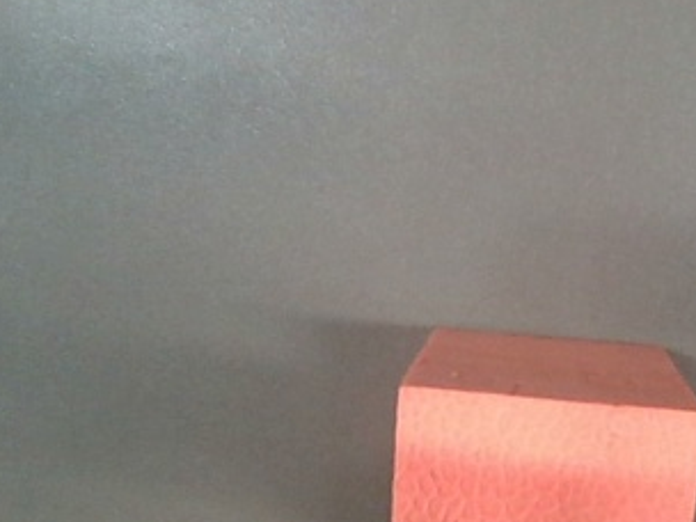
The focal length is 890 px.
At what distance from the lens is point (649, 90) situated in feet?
0.699

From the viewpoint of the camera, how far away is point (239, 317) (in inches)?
9.63

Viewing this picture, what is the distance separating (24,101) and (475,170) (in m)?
0.120

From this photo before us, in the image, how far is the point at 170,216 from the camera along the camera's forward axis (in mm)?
245

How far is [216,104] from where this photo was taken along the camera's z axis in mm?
239

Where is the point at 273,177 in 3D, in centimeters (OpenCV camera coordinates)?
(-1.8, -2.2, 23.8)

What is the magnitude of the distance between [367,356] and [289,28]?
87 millimetres

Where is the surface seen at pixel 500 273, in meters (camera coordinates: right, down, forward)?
(0.040, 0.003, 0.227)

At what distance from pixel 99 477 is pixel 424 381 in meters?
0.121

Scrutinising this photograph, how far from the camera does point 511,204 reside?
8.84 inches

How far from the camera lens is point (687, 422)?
162 mm

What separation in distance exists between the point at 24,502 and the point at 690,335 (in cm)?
19.0

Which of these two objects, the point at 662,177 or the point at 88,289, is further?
the point at 88,289

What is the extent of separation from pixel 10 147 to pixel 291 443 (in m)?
0.108

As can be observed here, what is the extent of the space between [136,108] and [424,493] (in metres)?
0.130

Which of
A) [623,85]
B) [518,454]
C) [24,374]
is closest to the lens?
[518,454]

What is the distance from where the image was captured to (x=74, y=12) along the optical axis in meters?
0.244

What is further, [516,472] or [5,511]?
[5,511]

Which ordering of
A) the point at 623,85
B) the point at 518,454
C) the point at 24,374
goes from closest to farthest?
the point at 518,454 < the point at 623,85 < the point at 24,374

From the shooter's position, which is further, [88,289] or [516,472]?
[88,289]

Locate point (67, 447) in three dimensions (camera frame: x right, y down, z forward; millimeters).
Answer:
(-76, 52, 261)

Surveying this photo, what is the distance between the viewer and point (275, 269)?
241 mm

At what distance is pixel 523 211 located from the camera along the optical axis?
0.735 feet
